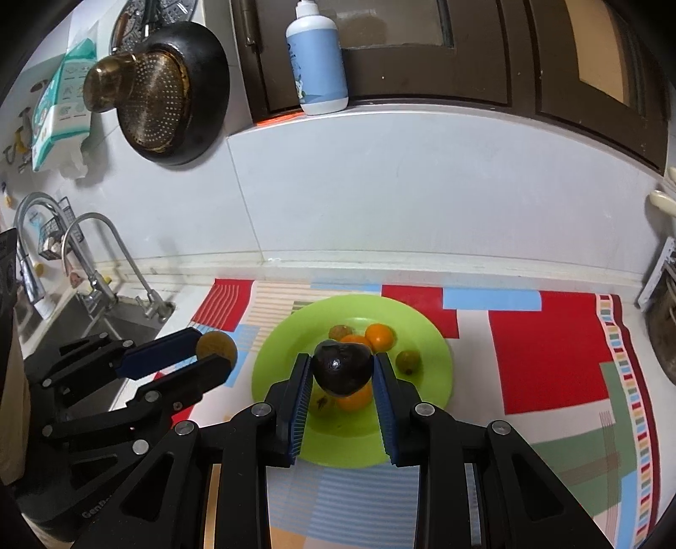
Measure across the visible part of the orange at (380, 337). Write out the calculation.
Real span ≈ 3.4 cm
Edge pixels: (373, 323), (387, 350)
Span in pixels = √((387 - 373)² + (350 - 323)²) = 30 px
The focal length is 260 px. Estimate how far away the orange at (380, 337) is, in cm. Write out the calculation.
Distance from the camera = focal length · real span / span in pixels = 260 · 3.4 / 30 = 29.5 cm
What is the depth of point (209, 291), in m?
0.41
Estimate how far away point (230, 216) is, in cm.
35.7
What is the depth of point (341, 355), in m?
0.11
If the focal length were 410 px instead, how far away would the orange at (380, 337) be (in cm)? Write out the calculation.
Distance from the camera = focal length · real span / span in pixels = 410 · 3.4 / 30 = 46.5 cm
